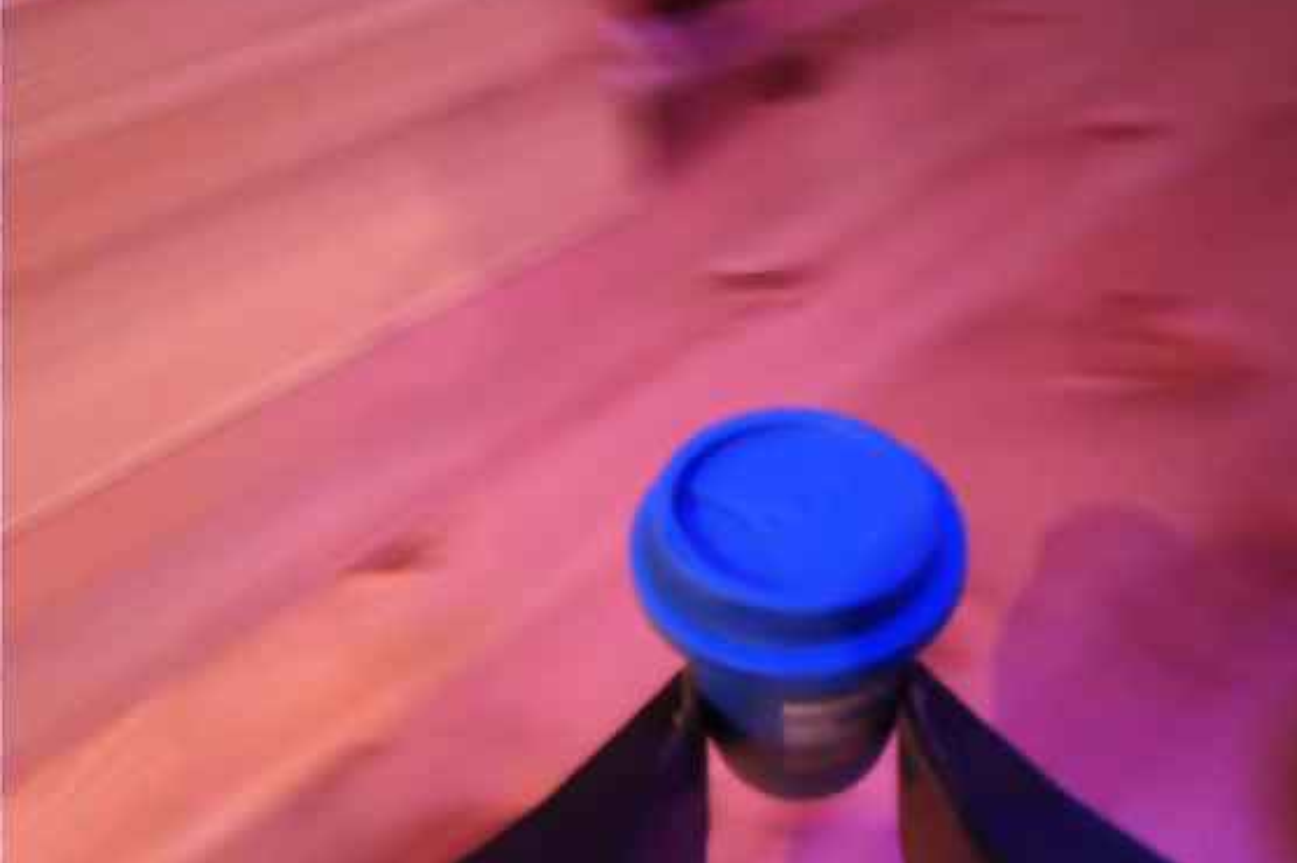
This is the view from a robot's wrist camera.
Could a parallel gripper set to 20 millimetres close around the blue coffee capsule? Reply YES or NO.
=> NO.
